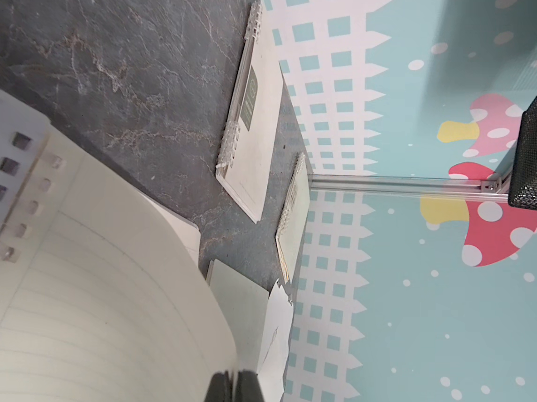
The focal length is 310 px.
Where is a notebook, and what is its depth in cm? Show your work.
Location: (251, 124)
Opposite edges: (237, 203), (267, 20)
Size in pixels = √((267 - 237)² + (203 - 20)²) = 185 px
Physical size ≈ 21.5 cm
Distance from the camera = focal length · physical size / size in pixels = 310 · 21.5 / 185 = 36.0 cm
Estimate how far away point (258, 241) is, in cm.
46.0
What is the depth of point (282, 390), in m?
0.645
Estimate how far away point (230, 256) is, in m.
0.370
